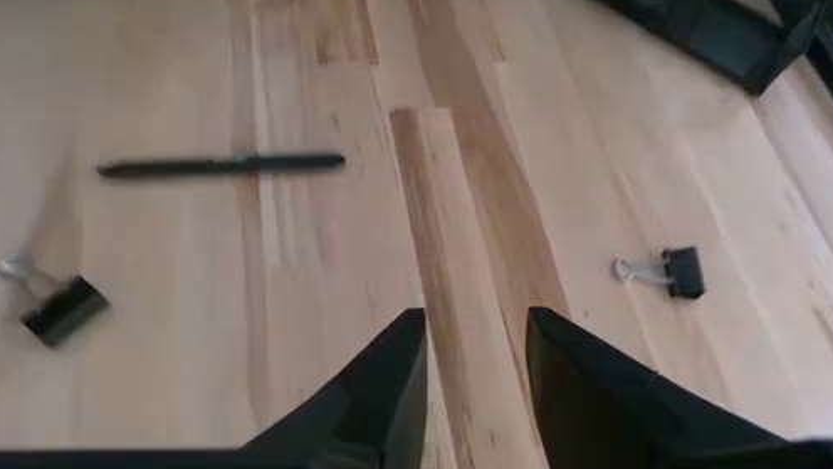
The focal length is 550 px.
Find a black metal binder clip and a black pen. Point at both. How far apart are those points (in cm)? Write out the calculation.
Black metal binder clip: pixel (57, 315), depth ≈ 25.9 cm
Black pen: pixel (289, 163), depth ≈ 33.3 cm
Gap across the image ≈ 12.4 cm
Depth gap = 33.3 - 25.9 = 7.4 cm
Straight-line distance = √(gap across the image² + depth gap²) = √(12.4² + 7.4²) = 14.4 cm
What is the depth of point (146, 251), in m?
0.295
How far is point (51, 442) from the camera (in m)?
0.244
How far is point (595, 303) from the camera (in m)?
0.336
